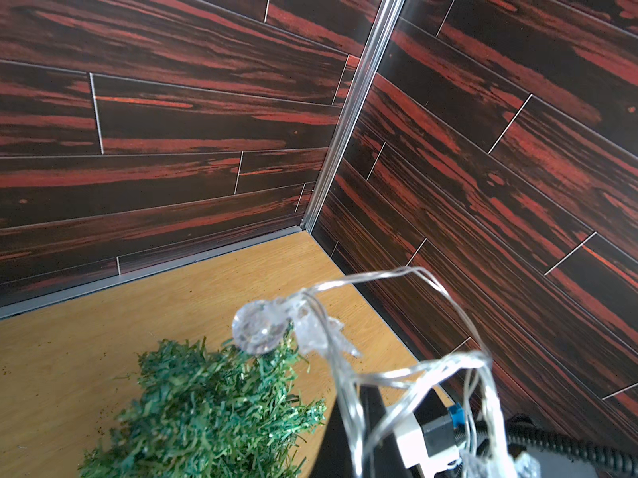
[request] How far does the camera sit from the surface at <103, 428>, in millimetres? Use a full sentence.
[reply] From the lens, the surface at <103, 428> is about 443 mm away.
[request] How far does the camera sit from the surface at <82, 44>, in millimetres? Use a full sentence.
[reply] From the lens, the surface at <82, 44> is about 356 mm away.
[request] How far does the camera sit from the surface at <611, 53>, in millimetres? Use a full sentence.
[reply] From the lens, the surface at <611, 53> is about 347 mm away.
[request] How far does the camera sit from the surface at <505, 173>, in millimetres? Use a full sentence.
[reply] From the lens, the surface at <505, 173> is about 485 mm away.
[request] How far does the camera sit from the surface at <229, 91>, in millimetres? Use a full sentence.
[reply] From the lens, the surface at <229, 91> is about 498 mm away.
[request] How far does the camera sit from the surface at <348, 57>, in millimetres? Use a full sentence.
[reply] From the lens, the surface at <348, 57> is about 611 mm away.
